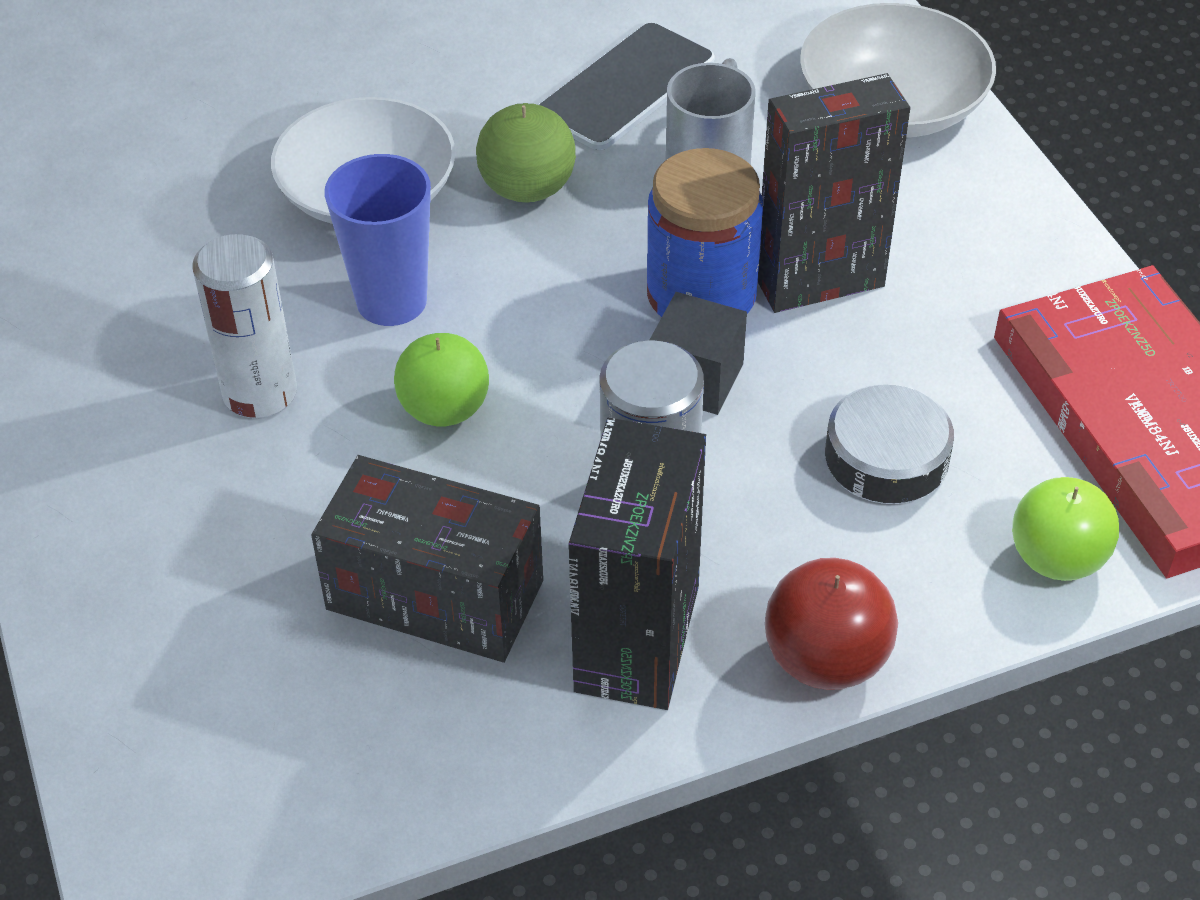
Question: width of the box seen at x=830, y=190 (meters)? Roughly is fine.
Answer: Best guess: 0.1 m.

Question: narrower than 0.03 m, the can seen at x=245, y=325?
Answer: No.

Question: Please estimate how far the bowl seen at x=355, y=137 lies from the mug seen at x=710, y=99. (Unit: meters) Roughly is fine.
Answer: Best guess: 0.3 m.

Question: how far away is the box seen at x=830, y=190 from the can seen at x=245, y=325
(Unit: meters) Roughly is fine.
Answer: My estimate is 0.4 m.

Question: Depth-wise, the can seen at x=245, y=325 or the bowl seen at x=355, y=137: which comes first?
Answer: Should be the can.

